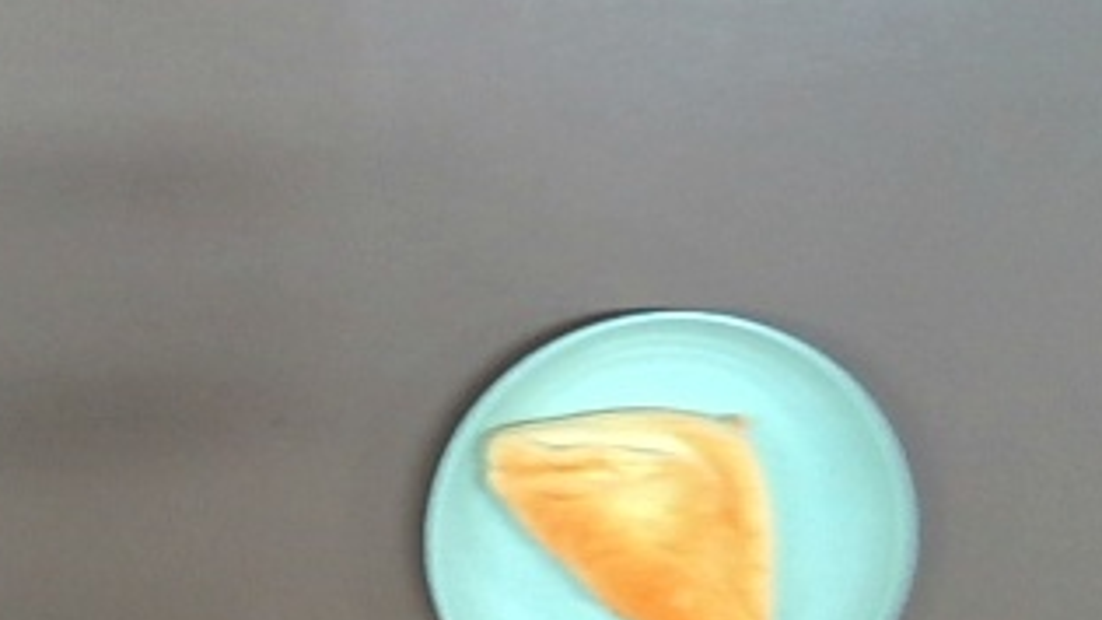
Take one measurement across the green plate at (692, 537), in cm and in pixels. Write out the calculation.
Real size ≈ 20.2 cm
Edge pixels: (428, 537), (914, 537)
Apparent size = 914 − 428 = 486 px
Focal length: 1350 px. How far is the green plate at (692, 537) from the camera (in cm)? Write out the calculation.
Distance from the camera = focal length × real size ÷ apparent size = 1350 × 20.2 ÷ 486 = 56.1 cm
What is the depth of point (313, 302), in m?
0.567
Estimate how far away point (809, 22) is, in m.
0.536
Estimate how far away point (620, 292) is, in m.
0.560
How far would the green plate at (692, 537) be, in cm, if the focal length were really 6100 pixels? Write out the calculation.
Distance from the camera = focal length × real size ÷ apparent size = 6100 × 20.2 ÷ 486 = 253.5 cm
